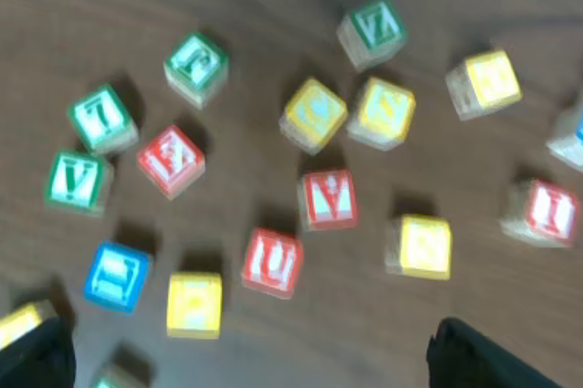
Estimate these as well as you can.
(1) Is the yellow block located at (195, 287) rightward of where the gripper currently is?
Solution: no
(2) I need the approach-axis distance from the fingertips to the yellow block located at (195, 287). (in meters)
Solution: 0.157m
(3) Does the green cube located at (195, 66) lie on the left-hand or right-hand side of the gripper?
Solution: left
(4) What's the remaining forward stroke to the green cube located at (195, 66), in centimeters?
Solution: 23.4cm
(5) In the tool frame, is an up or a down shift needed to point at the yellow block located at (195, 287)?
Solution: down
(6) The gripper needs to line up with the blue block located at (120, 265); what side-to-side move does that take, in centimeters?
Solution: 7.3cm left
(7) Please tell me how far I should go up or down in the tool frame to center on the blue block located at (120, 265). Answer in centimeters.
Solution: 10.1cm down
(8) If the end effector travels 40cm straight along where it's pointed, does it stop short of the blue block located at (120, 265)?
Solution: no
